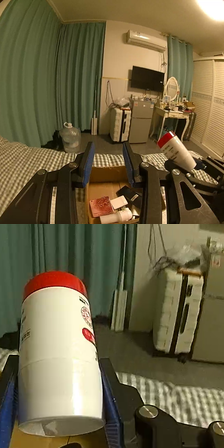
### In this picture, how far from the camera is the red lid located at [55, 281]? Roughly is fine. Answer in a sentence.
The distance from the camera to the red lid located at [55, 281] comes out to 11 centimeters.

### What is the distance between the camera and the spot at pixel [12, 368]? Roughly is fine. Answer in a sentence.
Along the camera's viewing axis, the spot at pixel [12, 368] is 10 centimeters out.

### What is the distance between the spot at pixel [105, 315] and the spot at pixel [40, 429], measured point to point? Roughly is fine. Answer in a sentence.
The spot at pixel [40, 429] lies at a distance from the spot at pixel [105, 315] of about 223 centimeters.

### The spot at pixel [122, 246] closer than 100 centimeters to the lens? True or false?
False.

